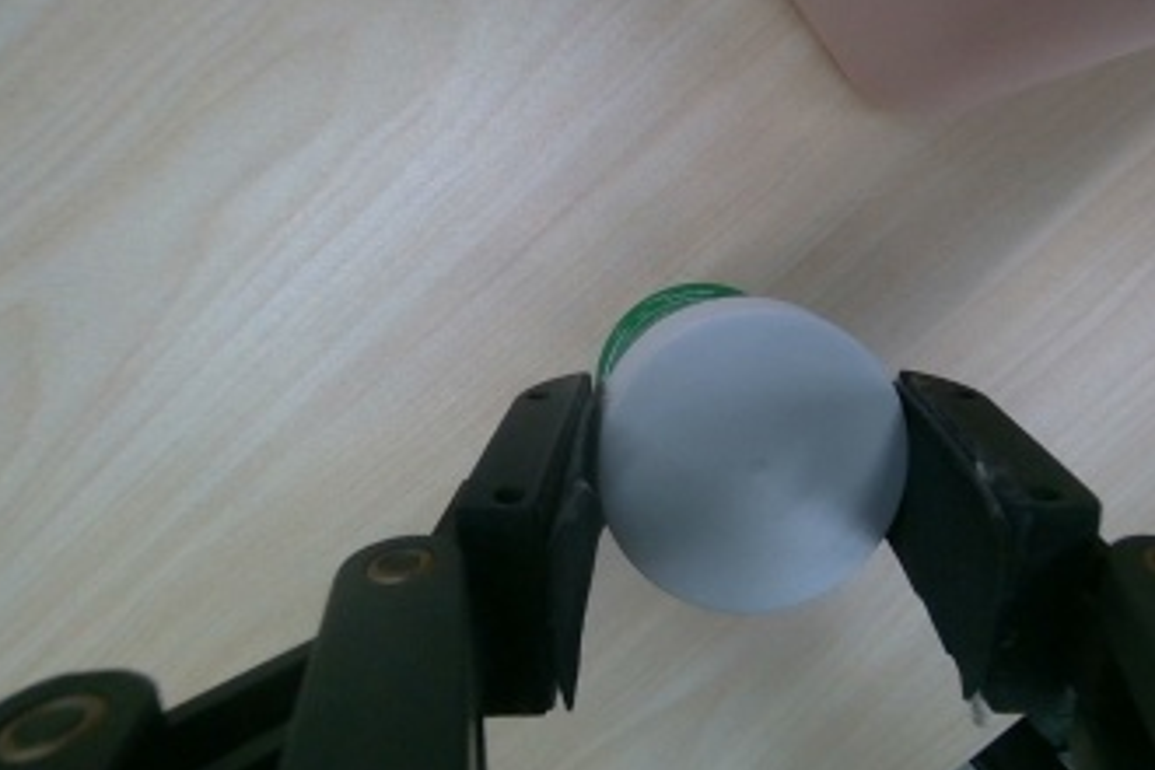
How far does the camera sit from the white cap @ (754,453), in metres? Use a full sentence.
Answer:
The white cap @ (754,453) lies at roughly 0.093 m from the camera.
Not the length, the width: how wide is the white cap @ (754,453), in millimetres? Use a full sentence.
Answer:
The white cap @ (754,453) measures 39 mm across.
